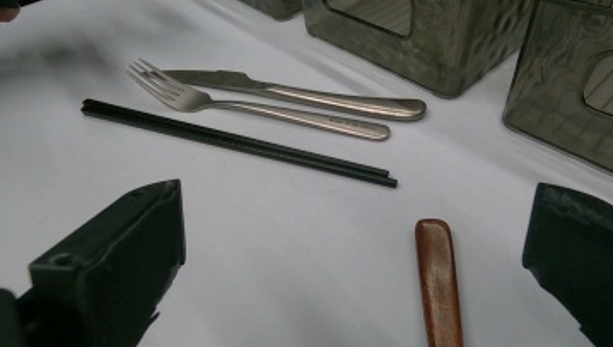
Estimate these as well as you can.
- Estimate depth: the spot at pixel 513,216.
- 0.172 m
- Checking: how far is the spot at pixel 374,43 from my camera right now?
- 0.255 m
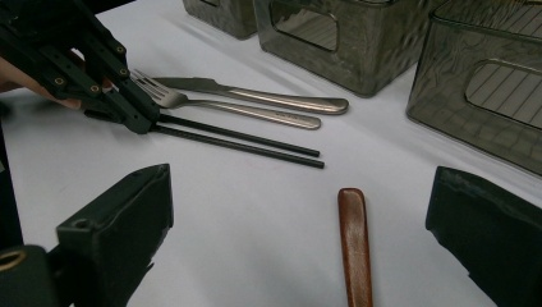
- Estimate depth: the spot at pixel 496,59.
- 0.148 m
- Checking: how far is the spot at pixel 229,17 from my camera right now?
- 0.330 m
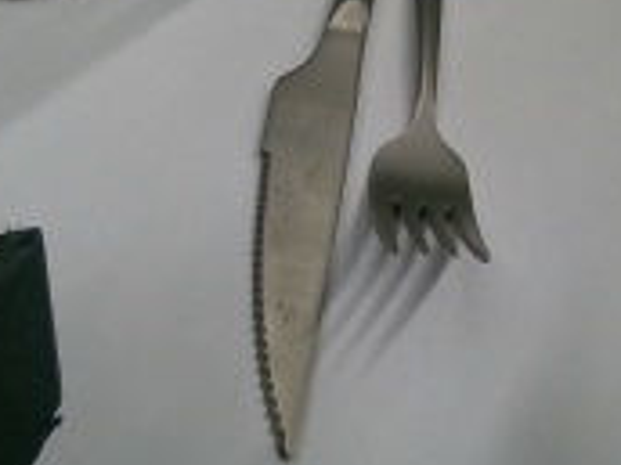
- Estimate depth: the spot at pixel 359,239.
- 0.170 m
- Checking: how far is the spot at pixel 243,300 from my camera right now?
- 0.158 m
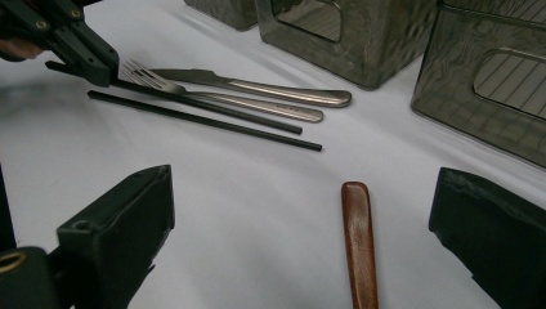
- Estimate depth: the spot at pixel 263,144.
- 0.206 m
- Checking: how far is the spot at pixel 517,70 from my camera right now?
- 0.223 m
